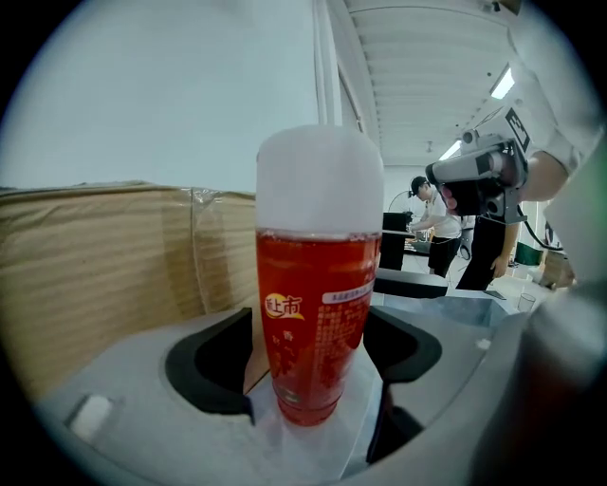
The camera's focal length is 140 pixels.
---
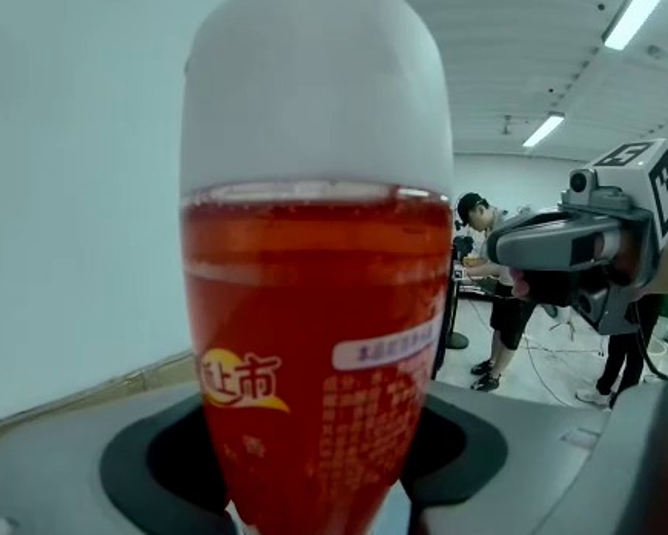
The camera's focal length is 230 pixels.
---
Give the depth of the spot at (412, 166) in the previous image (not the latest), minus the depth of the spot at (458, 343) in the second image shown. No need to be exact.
936 mm
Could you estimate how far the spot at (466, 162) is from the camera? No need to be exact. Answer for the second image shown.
3833 mm
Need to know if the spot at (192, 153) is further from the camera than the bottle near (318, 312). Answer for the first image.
yes
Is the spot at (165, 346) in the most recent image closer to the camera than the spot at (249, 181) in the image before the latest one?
no
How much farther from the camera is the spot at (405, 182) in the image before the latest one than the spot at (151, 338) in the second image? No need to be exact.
3336 mm
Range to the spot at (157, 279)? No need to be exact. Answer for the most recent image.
212 mm
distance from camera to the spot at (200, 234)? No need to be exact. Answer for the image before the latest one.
84 mm
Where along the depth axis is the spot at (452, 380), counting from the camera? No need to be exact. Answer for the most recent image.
1879 mm
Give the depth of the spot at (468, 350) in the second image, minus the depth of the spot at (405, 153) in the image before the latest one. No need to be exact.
-794 mm
